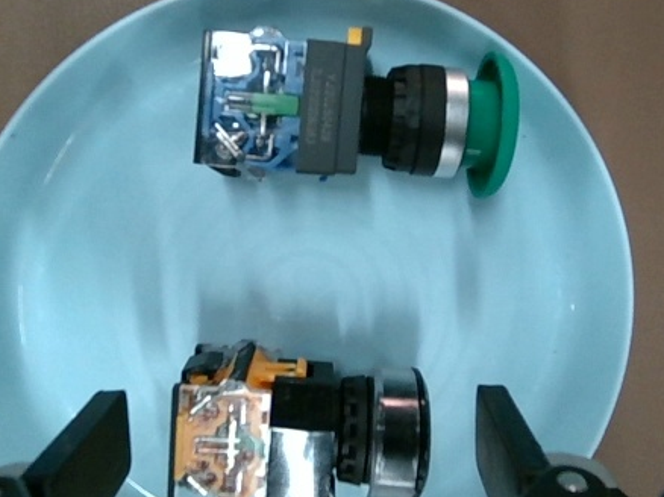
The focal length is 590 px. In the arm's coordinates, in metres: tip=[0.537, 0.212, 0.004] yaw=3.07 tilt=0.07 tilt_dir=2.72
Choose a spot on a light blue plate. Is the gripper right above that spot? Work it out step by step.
Light blue plate: at (106, 253)
Going straight down, the gripper lands at: (305, 399)
Gap right in the picture ≈ -0.056 m
Gap up in the picture ≈ 0.040 m
Picture right, in the arm's axes = (cos(yaw), sin(yaw)) = (cos(3.07), sin(3.07)) = (-0.997, 0.072)
Picture up, in the arm's axes = (-sin(yaw), cos(yaw)) = (-0.072, -0.997)
Move = gap right * picture right + gap up * picture up = -0.056 * (-0.997, 0.072) + 0.040 * (-0.072, -0.997) = (0.053, -0.044) m
Target = tip + move = (0.537, 0.212) + (0.053, -0.044) = (0.590, 0.168) m
Distance to move = sqrt(0.053^2 + (-0.044)^2) = 0.069 m
Lined up (within 0.02 m)? 0.069 >= 0.02, so no
